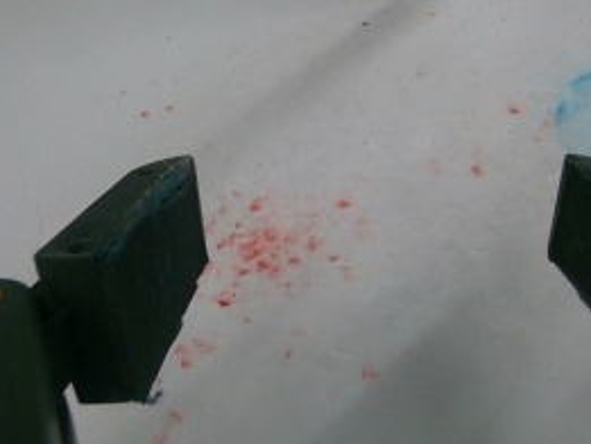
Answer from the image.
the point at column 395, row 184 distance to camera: 0.17 m
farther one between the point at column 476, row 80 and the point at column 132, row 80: The point at column 132, row 80
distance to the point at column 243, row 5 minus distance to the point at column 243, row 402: 0.11 m
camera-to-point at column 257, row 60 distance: 0.23 m
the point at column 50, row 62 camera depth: 0.28 m
